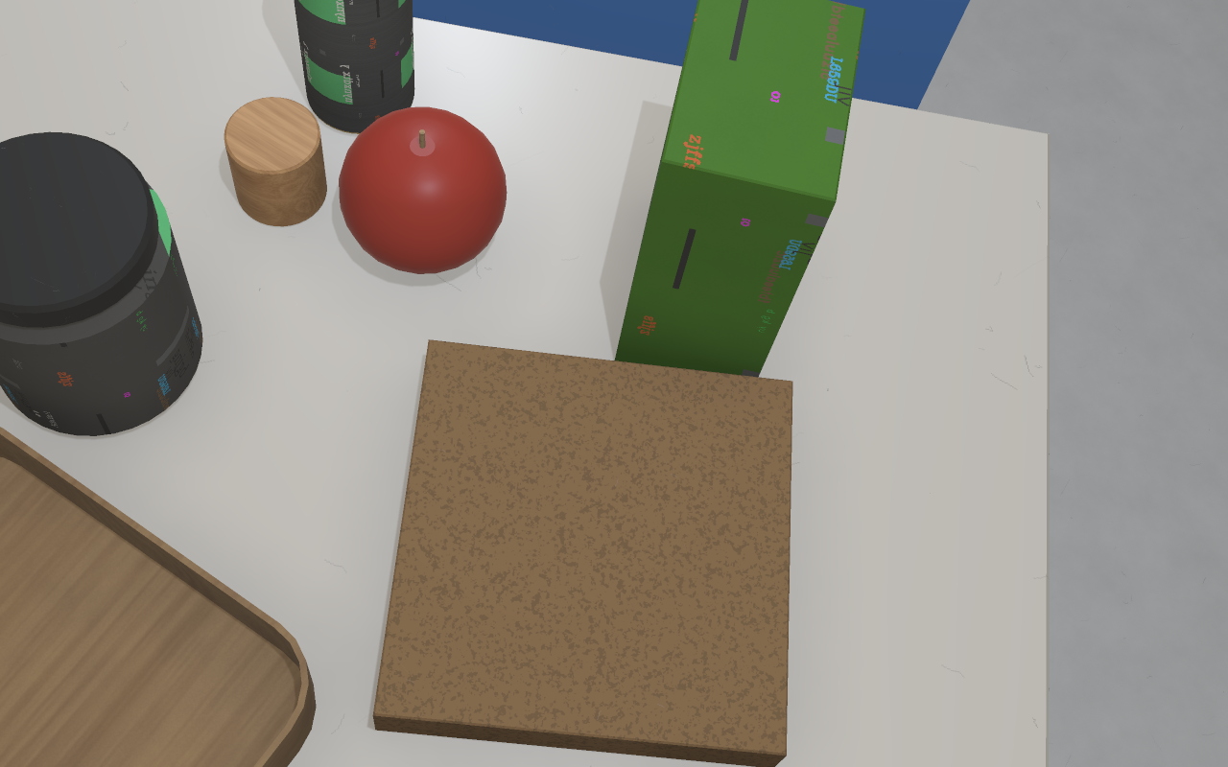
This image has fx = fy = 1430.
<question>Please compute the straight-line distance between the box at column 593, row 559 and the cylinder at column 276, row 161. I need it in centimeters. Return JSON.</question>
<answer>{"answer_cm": 22.8}</answer>
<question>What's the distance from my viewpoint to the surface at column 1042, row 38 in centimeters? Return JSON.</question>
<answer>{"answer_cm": 181.1}</answer>
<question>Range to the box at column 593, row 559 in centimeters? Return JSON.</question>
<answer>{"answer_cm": 59.2}</answer>
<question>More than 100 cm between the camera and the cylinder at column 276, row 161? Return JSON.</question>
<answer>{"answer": false}</answer>
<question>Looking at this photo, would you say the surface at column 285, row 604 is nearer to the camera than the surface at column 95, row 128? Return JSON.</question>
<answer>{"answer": true}</answer>
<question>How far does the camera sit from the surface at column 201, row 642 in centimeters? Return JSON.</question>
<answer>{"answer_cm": 58.3}</answer>
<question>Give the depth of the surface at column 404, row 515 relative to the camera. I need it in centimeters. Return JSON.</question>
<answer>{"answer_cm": 59.2}</answer>
